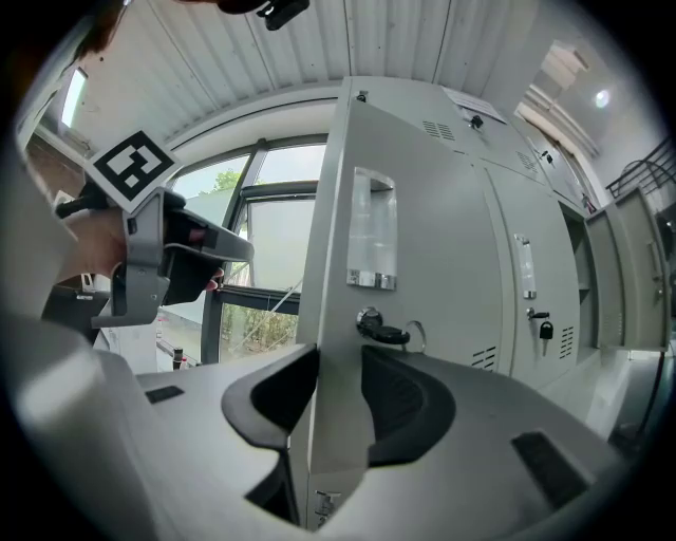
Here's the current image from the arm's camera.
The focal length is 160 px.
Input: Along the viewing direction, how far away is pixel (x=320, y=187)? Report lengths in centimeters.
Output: 23.7 cm
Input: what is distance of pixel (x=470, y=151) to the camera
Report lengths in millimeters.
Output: 232 mm
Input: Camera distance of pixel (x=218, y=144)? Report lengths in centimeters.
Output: 125.5 cm
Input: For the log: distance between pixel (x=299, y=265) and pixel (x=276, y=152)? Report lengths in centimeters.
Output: 123.8 cm
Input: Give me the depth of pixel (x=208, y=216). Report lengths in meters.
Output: 1.247 m
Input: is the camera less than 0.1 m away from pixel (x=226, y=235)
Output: no
